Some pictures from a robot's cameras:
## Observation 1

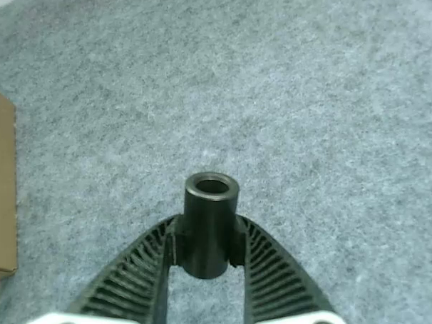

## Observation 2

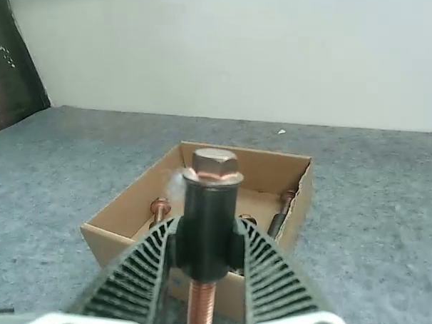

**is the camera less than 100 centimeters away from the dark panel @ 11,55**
yes

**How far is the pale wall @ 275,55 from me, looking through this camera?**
Roughly 43.8 centimeters.

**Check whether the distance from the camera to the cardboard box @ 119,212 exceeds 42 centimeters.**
no

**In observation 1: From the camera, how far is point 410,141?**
It's roughly 17.1 centimeters from the lens.

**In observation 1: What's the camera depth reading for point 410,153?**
I'd say 16.8 centimeters.

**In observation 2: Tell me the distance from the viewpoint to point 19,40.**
64.5 centimeters.

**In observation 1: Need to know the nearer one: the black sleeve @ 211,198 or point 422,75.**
Should be the black sleeve @ 211,198.

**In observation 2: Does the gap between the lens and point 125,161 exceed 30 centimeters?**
yes

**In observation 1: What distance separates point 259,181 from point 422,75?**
11.5 centimeters

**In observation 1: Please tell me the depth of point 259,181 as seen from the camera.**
18.4 centimeters, roughly.

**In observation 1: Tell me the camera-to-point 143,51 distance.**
Roughly 26.7 centimeters.

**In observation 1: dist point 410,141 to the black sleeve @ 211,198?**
It's about 12.9 centimeters.

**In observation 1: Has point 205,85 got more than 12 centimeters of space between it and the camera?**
yes

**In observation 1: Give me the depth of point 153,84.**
Estimated at 24.6 centimeters.

